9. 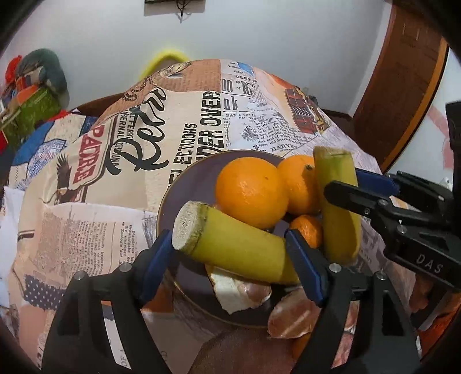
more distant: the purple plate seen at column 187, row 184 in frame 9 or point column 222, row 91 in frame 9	point column 222, row 91 in frame 9
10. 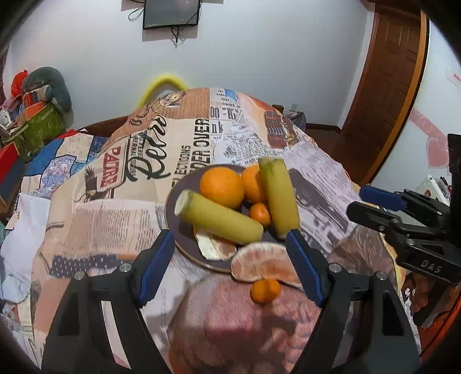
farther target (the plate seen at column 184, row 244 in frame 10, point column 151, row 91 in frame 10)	point column 151, row 91 in frame 10
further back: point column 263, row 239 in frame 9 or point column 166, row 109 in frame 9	point column 166, row 109 in frame 9
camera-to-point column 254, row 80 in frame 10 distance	137.0 cm
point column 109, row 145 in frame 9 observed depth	22.5 cm
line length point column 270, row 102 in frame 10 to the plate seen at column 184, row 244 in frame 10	169.1 cm
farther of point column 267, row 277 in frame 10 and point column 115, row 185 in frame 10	point column 115, row 185 in frame 10
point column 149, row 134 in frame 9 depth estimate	28.0 cm
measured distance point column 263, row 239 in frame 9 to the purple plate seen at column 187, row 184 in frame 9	10.0 cm
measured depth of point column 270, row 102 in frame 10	157.2 cm
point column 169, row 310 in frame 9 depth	11.0 cm
